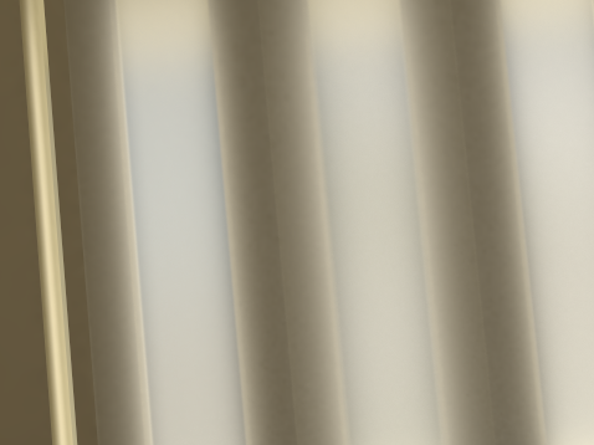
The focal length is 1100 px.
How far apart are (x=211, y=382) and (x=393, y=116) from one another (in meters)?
0.91

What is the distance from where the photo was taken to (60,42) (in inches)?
127

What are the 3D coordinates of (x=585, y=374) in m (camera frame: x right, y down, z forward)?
(0.80, 0.42, 3.03)

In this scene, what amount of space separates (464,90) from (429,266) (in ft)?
1.68

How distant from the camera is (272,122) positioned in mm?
3147

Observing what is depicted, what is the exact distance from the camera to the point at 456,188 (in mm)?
3099

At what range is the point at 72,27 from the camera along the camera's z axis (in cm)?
320

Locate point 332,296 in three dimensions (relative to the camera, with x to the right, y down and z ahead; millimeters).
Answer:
(100, 208, 3087)

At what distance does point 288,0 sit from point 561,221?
3.27 feet

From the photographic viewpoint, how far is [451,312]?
306 centimetres

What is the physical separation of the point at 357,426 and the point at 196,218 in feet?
2.43

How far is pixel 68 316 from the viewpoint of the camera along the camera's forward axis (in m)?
3.14

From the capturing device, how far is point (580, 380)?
3.03 meters

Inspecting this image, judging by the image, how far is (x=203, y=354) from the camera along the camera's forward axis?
3088 millimetres

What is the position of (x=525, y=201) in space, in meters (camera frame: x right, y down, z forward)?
(0.64, -0.06, 3.09)

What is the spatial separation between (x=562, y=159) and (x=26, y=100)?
5.04 ft

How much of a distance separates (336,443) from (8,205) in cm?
115

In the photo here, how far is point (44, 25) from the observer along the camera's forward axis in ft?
13.9
